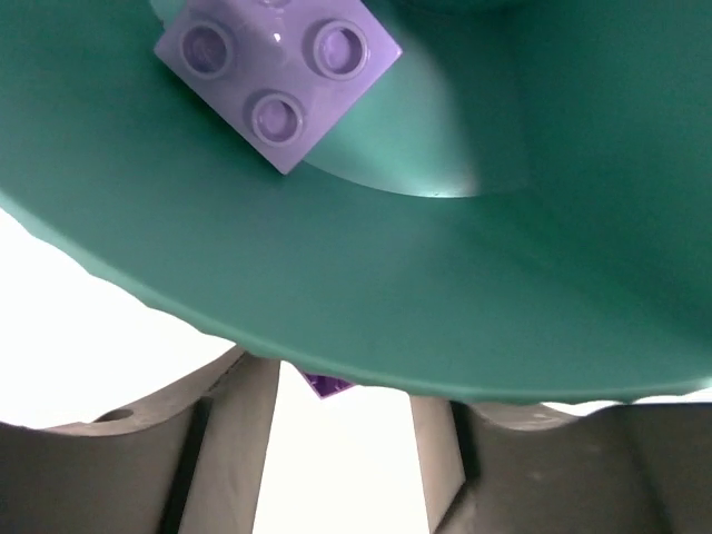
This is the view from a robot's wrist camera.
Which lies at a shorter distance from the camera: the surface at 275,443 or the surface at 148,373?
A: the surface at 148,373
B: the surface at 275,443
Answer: B
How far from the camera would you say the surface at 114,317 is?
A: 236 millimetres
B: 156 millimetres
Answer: B
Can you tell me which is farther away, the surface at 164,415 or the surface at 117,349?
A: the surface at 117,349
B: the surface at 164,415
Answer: A
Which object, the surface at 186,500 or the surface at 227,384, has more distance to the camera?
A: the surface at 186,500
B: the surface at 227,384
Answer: B
